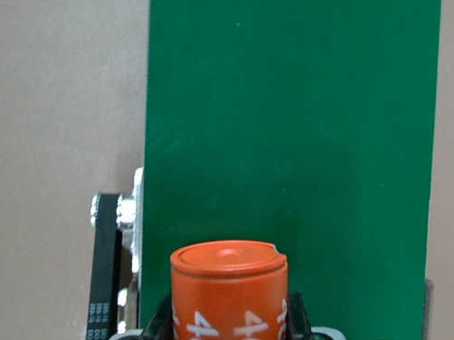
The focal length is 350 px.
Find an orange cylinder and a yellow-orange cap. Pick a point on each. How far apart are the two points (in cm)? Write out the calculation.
Orange cylinder: pixel (229, 283), depth ~ 11.4 cm
Yellow-orange cap: pixel (231, 258), depth ~ 12.9 cm
Gap in the image plane ~ 0.5 cm
Depth gap = 12.9 - 11.4 = 1.5 cm
Total distance = sqrt(gap in the image plane**2 + depth gap**2) = sqrt(0.5**2 + 1.5**2) = 1.6 cm
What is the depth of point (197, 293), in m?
0.116
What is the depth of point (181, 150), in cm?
16.0
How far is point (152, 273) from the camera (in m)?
0.159
